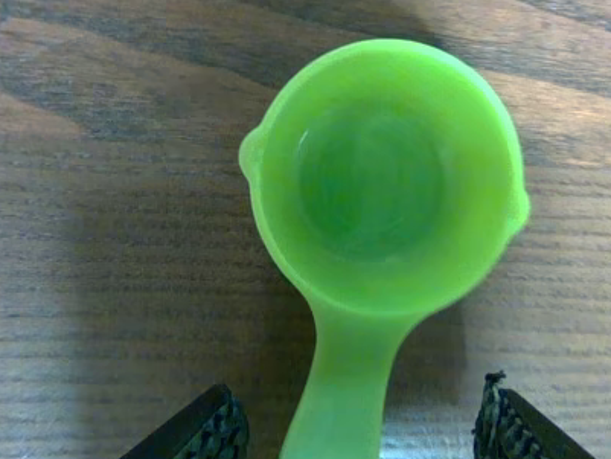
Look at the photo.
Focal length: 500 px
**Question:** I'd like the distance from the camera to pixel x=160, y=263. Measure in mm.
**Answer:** approximately 102 mm

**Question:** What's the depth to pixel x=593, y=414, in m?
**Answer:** approximately 0.107 m

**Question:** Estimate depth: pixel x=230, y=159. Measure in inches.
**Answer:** approximately 4.1 in

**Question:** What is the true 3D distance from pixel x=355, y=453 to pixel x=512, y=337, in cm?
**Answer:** approximately 4.5 cm

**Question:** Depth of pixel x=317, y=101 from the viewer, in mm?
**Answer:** approximately 92 mm

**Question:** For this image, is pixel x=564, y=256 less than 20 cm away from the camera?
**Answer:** yes

